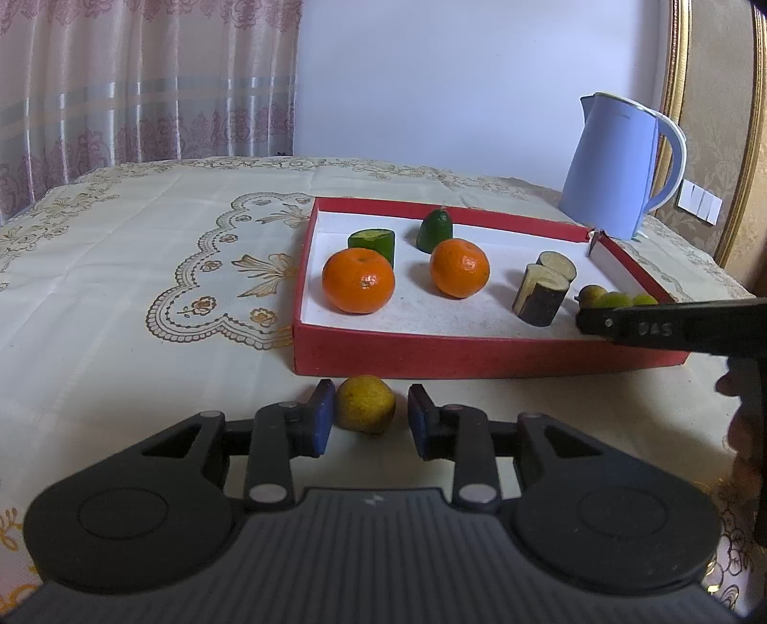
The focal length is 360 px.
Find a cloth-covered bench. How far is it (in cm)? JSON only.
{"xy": [119, 298], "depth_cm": 20.8}
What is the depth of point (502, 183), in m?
0.606
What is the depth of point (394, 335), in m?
0.164
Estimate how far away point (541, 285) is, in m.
0.222
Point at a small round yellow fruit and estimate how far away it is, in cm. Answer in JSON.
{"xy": [365, 403], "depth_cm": 14.3}
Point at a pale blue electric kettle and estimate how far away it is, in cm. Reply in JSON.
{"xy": [613, 167], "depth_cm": 43.3}
